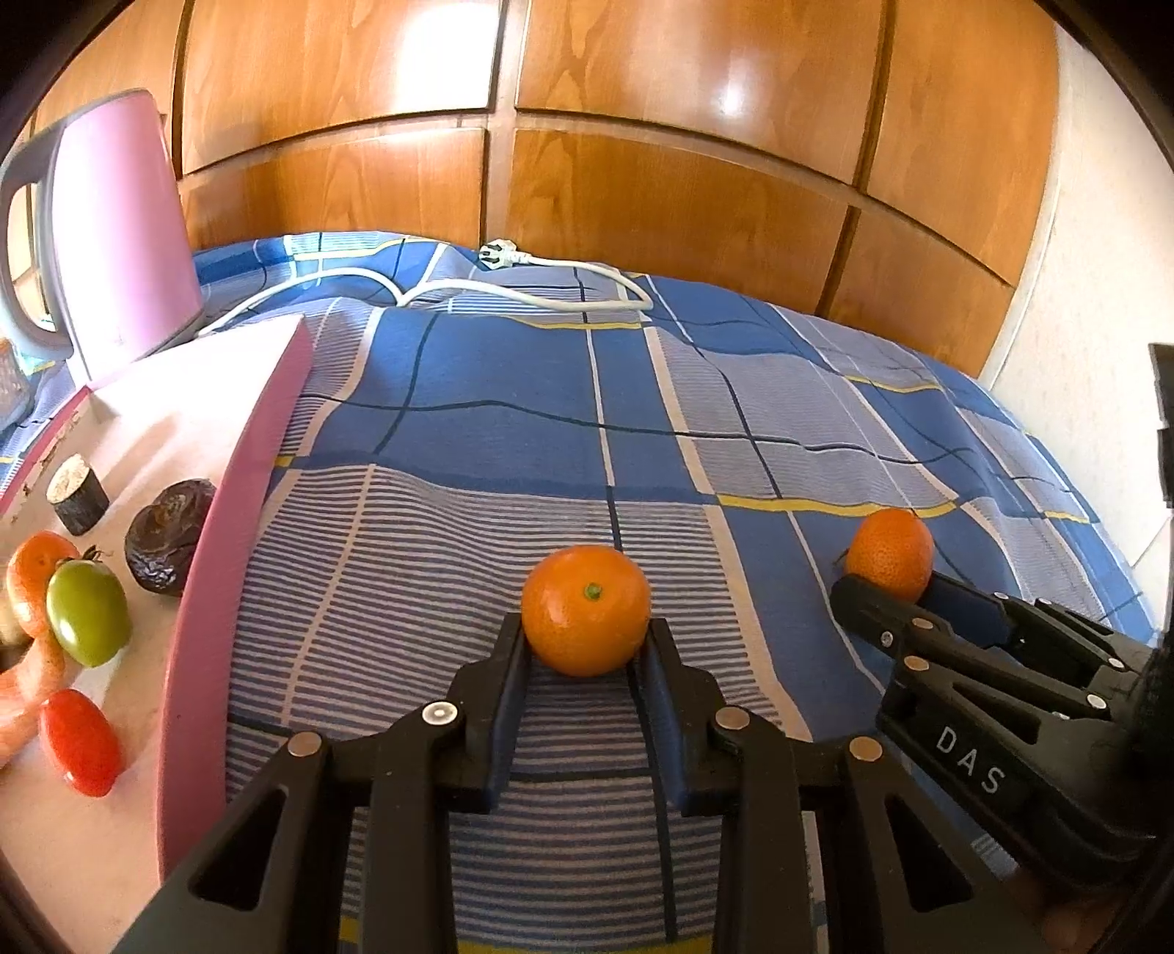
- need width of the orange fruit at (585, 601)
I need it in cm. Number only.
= 3.1
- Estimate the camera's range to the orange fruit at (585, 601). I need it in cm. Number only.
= 9.9
